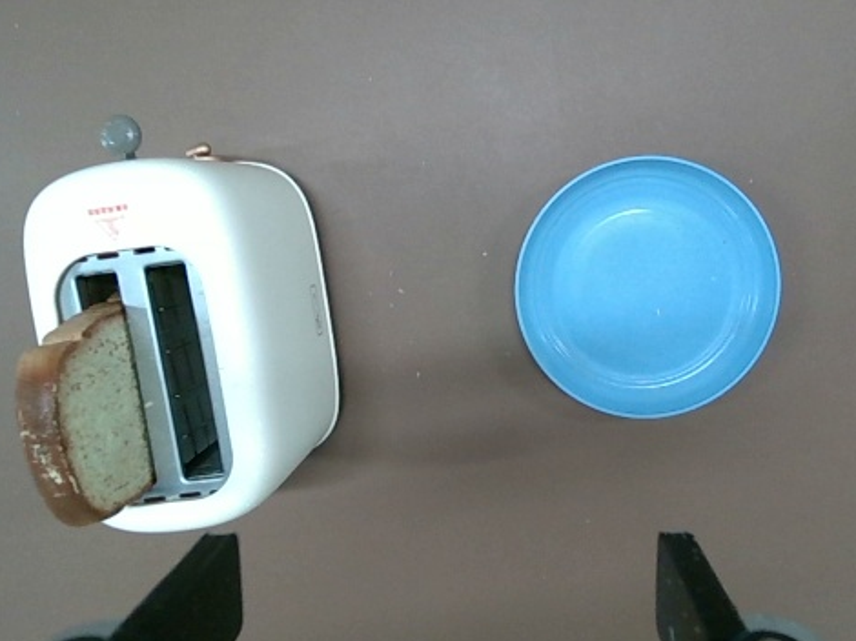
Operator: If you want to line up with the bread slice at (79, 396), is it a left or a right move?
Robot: Left.
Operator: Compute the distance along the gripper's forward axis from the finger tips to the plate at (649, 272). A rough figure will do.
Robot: Approximately 39 centimeters.
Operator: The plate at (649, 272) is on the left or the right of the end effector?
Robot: Right.
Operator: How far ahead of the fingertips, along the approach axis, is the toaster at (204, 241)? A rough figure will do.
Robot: Approximately 24 centimeters.
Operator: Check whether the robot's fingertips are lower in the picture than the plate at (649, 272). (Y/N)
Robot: Y.
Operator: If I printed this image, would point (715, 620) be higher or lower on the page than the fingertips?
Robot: Lower.
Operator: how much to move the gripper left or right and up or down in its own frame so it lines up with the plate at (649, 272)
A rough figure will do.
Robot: Right: 13 centimeters, up: 4 centimeters.
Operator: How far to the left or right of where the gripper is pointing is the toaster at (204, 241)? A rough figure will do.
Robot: Left: 15 centimeters.
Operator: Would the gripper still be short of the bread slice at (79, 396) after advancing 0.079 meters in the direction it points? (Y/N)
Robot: Y.
